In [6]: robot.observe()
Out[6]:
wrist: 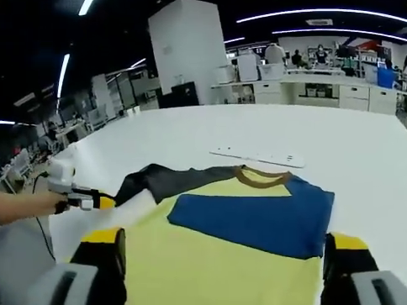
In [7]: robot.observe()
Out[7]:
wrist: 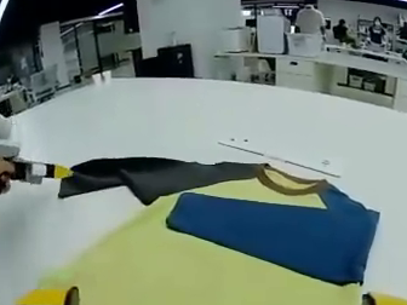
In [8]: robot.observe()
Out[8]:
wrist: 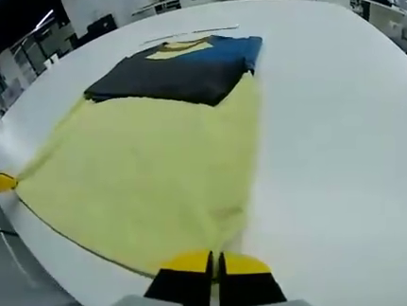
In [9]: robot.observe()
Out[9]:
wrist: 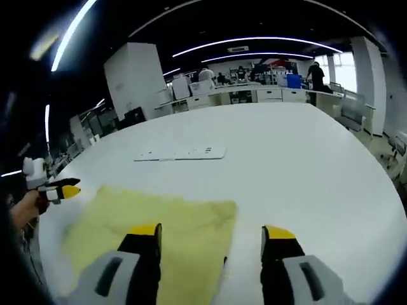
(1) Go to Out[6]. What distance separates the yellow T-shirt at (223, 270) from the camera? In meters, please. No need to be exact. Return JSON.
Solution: {"estimate_m": 0.2}
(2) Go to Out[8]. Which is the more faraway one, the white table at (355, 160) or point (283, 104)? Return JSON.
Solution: {"estimate": "point (283, 104)"}
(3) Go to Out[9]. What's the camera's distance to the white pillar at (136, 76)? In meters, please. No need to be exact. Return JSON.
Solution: {"estimate_m": 1.9}
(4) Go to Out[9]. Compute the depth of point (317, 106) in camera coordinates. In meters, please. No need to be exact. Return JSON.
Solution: {"estimate_m": 2.1}
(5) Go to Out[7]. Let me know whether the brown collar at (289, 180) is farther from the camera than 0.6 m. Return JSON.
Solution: {"estimate": false}
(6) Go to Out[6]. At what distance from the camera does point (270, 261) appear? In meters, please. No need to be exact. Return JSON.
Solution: {"estimate_m": 0.2}
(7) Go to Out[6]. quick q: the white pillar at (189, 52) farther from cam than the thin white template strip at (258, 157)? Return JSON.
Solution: {"estimate": true}
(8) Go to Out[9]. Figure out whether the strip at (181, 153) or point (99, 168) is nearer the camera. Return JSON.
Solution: {"estimate": "strip at (181, 153)"}
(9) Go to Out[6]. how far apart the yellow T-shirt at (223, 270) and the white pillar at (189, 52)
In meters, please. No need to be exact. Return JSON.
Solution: {"estimate_m": 2.9}
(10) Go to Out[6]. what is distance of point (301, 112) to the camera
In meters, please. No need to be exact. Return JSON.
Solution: {"estimate_m": 0.8}
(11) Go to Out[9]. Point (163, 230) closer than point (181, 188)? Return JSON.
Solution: {"estimate": true}
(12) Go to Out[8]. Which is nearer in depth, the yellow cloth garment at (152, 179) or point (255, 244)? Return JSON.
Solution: {"estimate": "point (255, 244)"}
